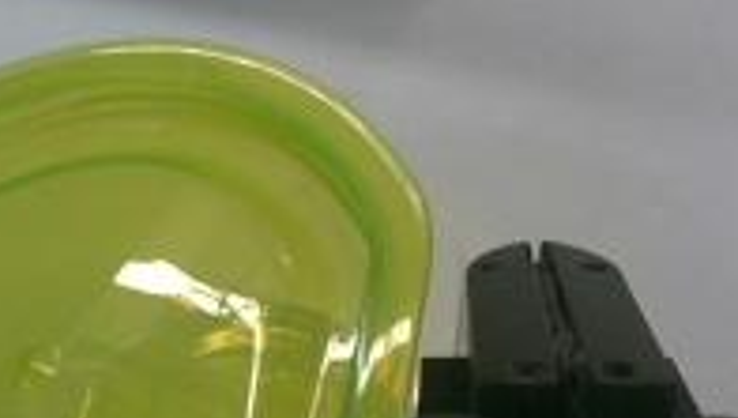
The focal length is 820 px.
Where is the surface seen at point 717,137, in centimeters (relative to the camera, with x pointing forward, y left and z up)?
(16.9, -7.4, 1.5)

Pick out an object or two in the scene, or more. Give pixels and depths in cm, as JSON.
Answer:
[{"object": "dish", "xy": [47, 382], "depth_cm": 17.5}]

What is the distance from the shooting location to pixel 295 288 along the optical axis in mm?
169

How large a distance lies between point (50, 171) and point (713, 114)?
14.8 centimetres

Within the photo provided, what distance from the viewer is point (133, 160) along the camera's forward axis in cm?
18.9

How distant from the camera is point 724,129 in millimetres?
169

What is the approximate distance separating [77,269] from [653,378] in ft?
0.47

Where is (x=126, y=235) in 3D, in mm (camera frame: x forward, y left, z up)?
(184, 52, -6)

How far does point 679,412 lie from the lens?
7.4 centimetres

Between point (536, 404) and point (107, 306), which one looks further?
point (107, 306)

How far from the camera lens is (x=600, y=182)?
0.561 feet

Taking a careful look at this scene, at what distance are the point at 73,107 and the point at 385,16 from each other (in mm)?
77

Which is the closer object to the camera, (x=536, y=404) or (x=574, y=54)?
(x=536, y=404)

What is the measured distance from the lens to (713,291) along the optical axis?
15.2cm

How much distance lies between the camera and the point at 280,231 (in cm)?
17.6

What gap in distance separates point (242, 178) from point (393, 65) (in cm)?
4.9

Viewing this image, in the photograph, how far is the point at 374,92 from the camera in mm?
201
